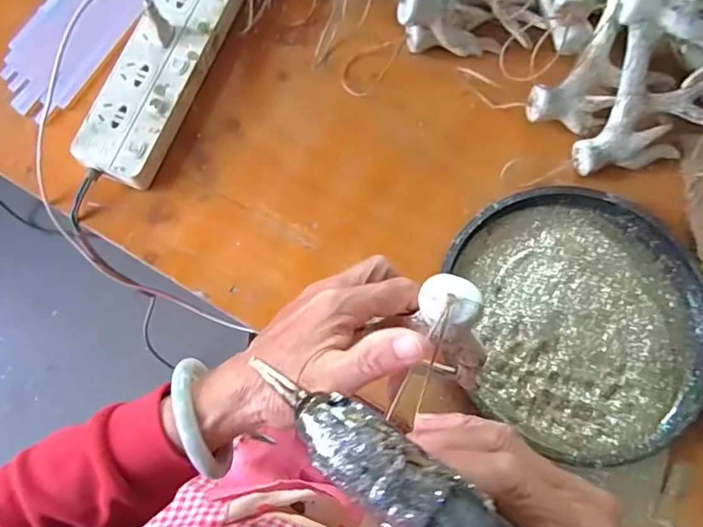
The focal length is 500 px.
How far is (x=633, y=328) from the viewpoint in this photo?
0.444 metres

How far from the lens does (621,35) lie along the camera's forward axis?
49.4 centimetres

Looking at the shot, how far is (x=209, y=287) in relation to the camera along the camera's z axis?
434 millimetres

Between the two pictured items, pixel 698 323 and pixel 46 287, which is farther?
pixel 46 287

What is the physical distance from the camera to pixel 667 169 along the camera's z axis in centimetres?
50.5

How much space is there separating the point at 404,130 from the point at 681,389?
33.3cm

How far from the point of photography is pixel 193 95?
481mm

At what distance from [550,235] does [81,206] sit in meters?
0.423

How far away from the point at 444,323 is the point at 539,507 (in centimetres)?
9.2

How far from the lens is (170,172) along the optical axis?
46.2 centimetres

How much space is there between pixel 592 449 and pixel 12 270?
110.5 centimetres

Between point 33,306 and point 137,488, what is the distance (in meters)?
0.925

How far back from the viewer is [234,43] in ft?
1.665

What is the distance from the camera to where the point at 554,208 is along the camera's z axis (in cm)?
47.9

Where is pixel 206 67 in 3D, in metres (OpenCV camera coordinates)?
(-0.142, -0.188, 0.488)

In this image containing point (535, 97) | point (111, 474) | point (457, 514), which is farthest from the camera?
point (535, 97)

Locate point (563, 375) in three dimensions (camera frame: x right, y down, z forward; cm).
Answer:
(17.7, 9.6, 42.9)

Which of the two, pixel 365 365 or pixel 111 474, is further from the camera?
pixel 111 474

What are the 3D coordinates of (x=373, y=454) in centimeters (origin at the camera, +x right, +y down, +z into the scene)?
(0.7, 6.2, 15.9)

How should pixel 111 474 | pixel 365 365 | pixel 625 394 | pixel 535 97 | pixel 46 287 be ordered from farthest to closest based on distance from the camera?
pixel 46 287 → pixel 535 97 → pixel 625 394 → pixel 111 474 → pixel 365 365

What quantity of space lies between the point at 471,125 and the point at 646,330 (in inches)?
9.51

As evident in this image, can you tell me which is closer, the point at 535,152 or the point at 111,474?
the point at 111,474

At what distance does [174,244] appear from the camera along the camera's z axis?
1.457 ft
